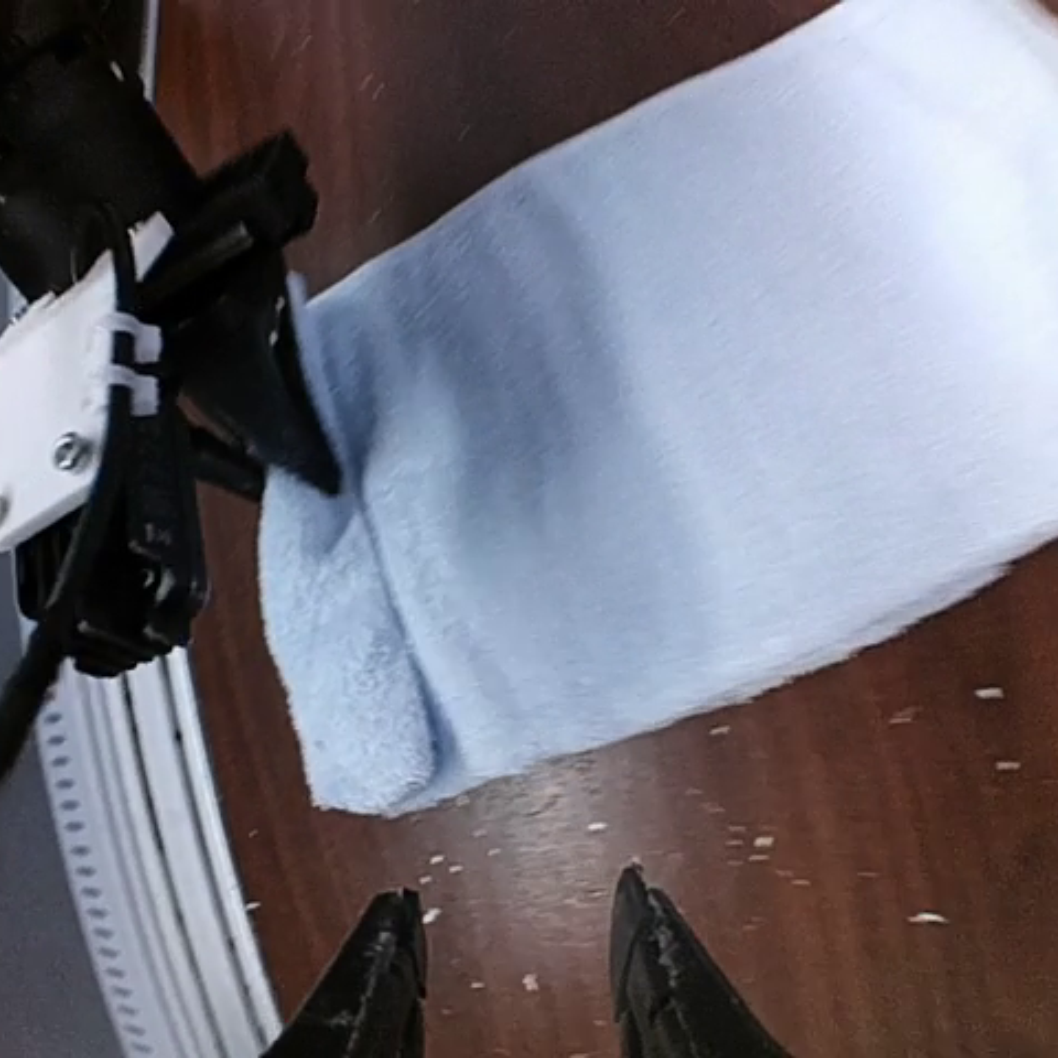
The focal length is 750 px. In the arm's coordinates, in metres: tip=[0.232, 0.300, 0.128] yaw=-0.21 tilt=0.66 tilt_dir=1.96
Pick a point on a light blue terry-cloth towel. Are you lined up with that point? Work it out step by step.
Light blue terry-cloth towel: pixel (827, 331)
Where the gripper would land if it went straight down: (689, 758)
Gap right in the picture: about 0.046 m
Gap up in the picture: about 0.115 m
Picture right, in the arm's axes = (cos(yaw), sin(yaw)) = (cos(-0.21), sin(-0.21)) = (0.978, -0.208)
Picture up, in the arm's axes = (-sin(yaw), cos(yaw)) = (0.208, 0.978)
Move = gap right * picture right + gap up * picture up = 0.046 * (0.978, -0.208) + 0.115 * (0.208, 0.978) = (0.069, 0.103) m
Goal = tip + move = (0.232, 0.300) + (0.069, 0.103) = (0.301, 0.403) m
Distance to move = sqrt(0.069^2 + 0.103^2) = 0.124 m
Lined up (within 0.02 m)? 0.124 >= 0.02, so no
